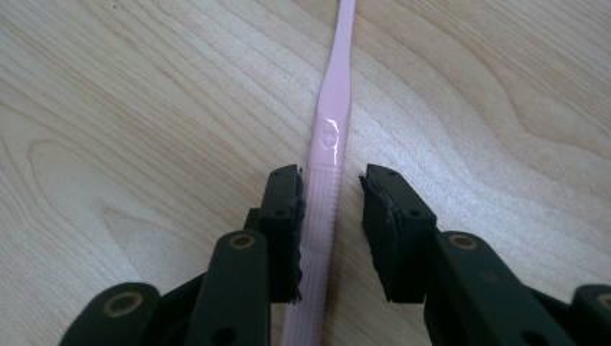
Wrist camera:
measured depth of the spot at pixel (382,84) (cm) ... 11.8
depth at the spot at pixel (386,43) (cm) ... 12.0
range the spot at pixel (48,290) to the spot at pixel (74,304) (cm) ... 1.2
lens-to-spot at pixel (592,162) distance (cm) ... 10.9
